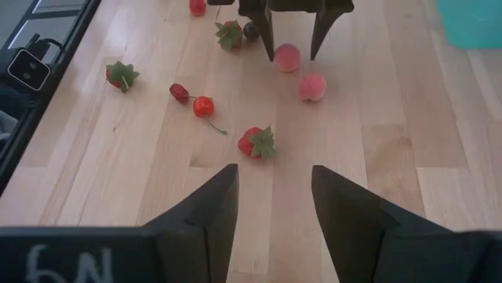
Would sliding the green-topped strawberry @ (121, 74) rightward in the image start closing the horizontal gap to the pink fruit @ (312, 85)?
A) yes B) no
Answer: A)
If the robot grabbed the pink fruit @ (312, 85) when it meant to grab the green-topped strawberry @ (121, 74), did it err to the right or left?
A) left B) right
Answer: B)
